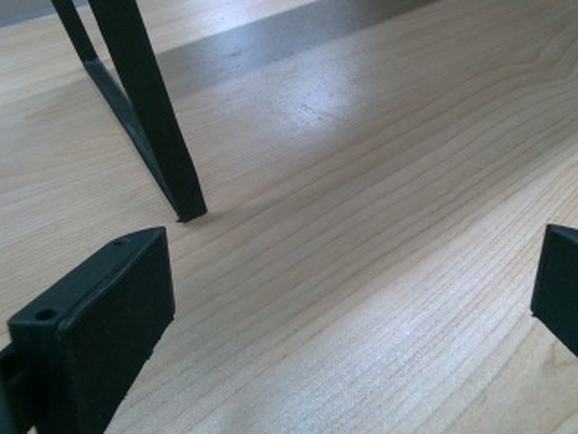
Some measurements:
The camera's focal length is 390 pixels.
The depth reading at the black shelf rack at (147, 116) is 11.5cm.
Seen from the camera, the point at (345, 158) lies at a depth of 16.1cm.
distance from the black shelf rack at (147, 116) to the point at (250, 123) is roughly 7.5cm
